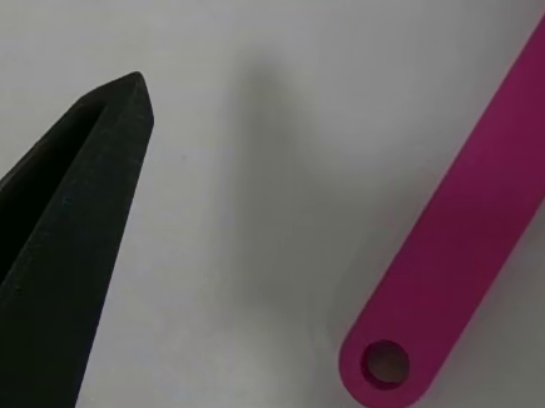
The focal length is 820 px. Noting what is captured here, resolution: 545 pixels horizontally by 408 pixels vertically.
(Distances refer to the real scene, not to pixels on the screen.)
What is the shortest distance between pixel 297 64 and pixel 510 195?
0.170 ft

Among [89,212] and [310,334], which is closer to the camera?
[89,212]

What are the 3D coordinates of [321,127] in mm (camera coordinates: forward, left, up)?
(165, -10, 16)

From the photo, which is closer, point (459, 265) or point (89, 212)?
point (89, 212)

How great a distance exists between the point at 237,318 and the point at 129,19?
67mm

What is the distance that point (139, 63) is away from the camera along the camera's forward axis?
17.6 centimetres

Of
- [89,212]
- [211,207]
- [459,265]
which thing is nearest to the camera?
[89,212]

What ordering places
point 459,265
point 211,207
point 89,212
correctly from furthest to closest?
point 211,207 > point 459,265 > point 89,212

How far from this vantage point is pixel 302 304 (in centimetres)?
16.3

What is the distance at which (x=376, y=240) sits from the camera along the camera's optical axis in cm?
16.0

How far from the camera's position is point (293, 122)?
0.546 ft

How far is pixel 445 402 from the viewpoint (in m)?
0.154

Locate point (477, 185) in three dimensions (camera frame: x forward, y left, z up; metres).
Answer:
(0.148, -0.038, 0.003)

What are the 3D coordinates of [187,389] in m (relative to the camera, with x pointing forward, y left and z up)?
(0.168, 0.016, -0.036)

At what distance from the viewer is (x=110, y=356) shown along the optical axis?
17.3cm

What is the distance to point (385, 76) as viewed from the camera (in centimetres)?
16.2

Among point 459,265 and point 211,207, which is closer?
point 459,265

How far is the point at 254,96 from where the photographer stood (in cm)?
16.9

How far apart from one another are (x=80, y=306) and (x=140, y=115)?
0.112 ft

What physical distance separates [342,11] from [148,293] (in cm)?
6.9

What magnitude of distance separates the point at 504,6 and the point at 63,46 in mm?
94

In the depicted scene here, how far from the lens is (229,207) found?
169 millimetres
